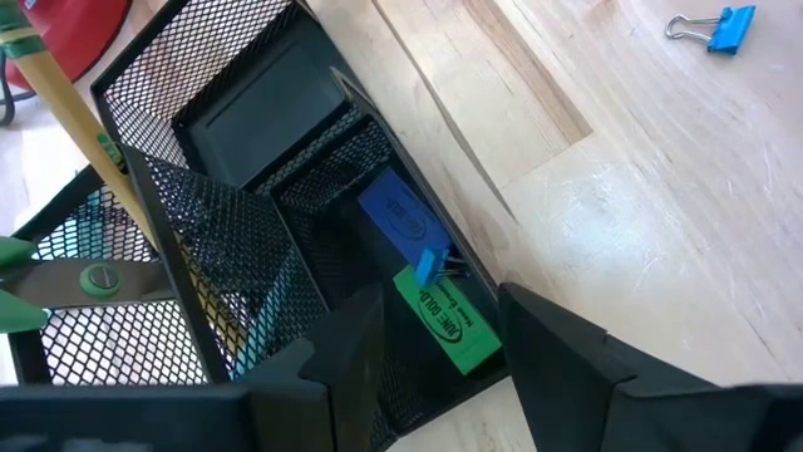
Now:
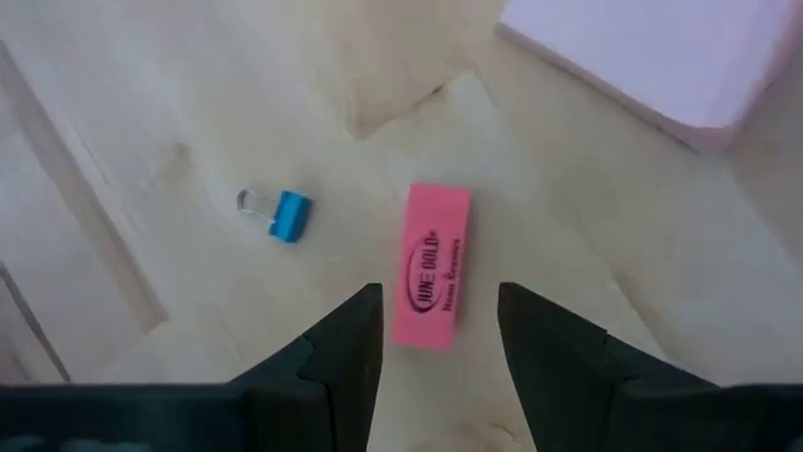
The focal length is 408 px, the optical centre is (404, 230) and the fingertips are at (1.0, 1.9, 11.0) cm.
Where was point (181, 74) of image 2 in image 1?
out of view
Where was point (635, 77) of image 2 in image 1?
out of view
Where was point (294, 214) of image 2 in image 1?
[745, 20]
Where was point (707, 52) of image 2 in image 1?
out of view
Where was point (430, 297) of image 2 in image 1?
out of view
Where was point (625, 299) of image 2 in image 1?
out of view
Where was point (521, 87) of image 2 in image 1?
out of view
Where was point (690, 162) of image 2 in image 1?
out of view
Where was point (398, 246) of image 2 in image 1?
out of view
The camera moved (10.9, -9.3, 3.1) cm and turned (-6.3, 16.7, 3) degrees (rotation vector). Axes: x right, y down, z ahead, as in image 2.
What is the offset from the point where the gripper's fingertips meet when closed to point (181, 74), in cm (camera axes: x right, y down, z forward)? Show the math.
In image 1: out of view, so can't triangulate
Estimated depth ≈ 14.4 cm
Right of the camera ≈ -8.0 cm
Down from the camera ≈ -5.6 cm
From the fingertips = (right, down, depth) − fingertips = (-8.0, -5.6, 14.4) − (1.0, 1.9, 11.0) = (-9.0, -7.5, 3.4) cm
Is that point where the fingertips would close? no
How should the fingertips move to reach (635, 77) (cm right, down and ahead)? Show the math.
In image 1: out of view, so can't triangulate
Estimated depth ≈ 12.1 cm
Right of the camera = (x − centre x) × depth / focal length = (635 − 404) × 12.1 / 408 = 6.9 cm
Down from the camera = (y − centre y) × depth / focal length = (77 − 230) × 12.1 / 408 = -4.5 cm
From the fingertips = (right, down, depth) − fingertips = (6.9, -4.5, 12.1) − (1.0, 1.9, 11.0) = (5.9, -6.4, 1.1) cm
Is that point where the fingertips would close? no
